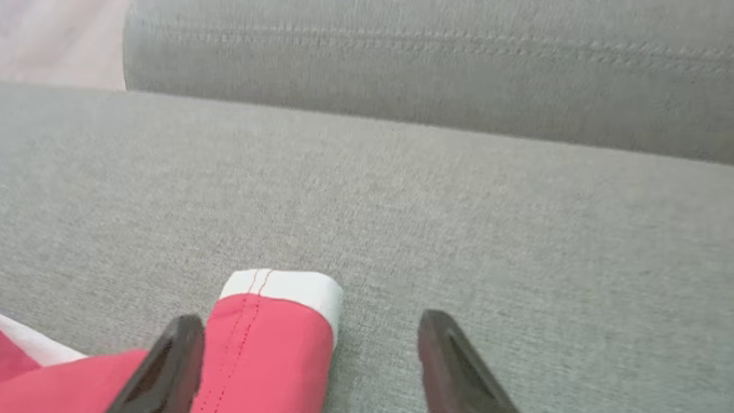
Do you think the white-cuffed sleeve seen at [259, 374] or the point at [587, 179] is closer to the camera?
the white-cuffed sleeve seen at [259, 374]

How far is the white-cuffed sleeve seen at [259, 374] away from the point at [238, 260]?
approximately 2.8 inches

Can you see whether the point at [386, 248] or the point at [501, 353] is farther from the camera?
the point at [386, 248]

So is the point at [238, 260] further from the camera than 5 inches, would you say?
yep

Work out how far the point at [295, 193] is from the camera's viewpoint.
approximately 9.5 inches

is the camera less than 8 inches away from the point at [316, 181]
nope

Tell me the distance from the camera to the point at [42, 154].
approximately 11.1 inches

